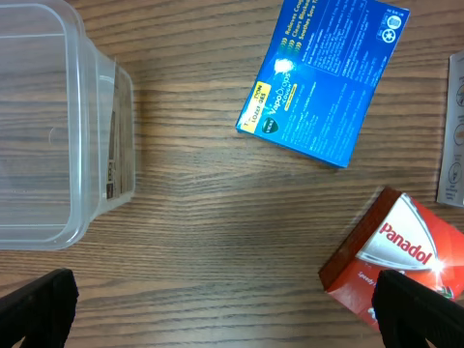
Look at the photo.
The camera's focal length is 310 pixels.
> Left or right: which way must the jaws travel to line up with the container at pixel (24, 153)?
left
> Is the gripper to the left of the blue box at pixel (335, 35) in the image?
yes
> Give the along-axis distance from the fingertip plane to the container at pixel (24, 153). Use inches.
7.2 inches
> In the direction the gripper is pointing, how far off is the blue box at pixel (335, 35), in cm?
15.8 centimetres
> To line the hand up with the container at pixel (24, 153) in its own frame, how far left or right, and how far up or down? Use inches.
6.8 inches left, 1.1 inches down
